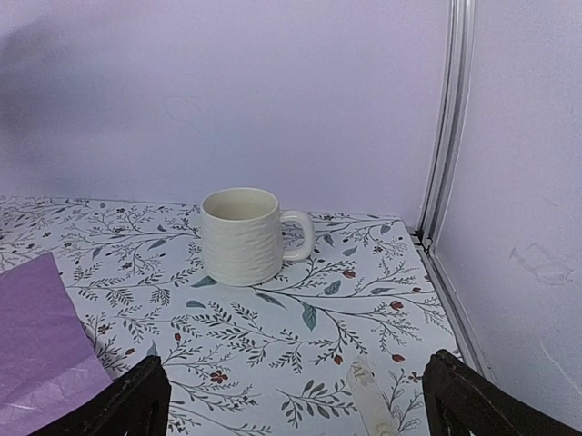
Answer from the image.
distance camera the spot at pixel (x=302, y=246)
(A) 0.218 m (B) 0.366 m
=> (B)
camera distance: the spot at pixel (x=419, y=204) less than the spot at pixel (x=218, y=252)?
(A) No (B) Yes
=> (A)
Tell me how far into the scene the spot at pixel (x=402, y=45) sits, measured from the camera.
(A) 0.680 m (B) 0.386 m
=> (B)
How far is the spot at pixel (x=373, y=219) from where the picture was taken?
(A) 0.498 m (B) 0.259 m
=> (A)
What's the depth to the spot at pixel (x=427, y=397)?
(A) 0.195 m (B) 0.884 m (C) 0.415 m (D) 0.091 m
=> (D)
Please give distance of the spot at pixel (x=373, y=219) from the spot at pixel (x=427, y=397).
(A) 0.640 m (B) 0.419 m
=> (B)
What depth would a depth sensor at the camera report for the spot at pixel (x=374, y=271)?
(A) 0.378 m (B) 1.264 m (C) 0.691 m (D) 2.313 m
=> (A)
